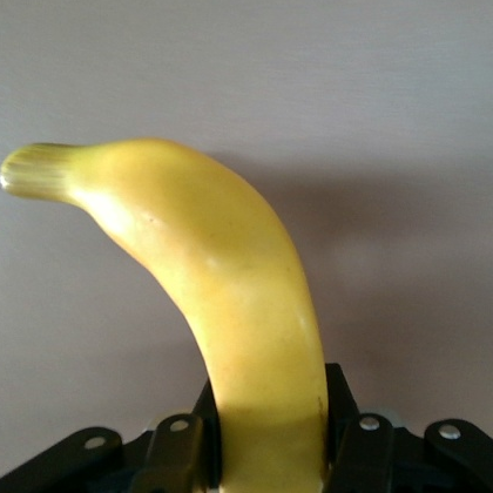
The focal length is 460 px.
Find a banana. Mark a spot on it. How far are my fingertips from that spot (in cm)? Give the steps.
Where the fingertips would meet: at (280, 388), depth ≈ 16.4 cm
Banana: at (179, 210), depth ≈ 11.2 cm
Ahead = object depth - fingertip depth = 11.2 - 16.4 = -5.2 cm
Right of the fingertips ≈ -2.2 cm
Down from the fingertips ≈ -6.4 cm
Distance = sqrt(ahead^2 + right^2 + down^2) = sqrt((-5.2)^2 + (-2.2)^2 + (-6.4)^2) = 8.5 cm
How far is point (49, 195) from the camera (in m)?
0.12
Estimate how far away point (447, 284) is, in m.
0.18
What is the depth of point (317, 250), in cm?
18.3
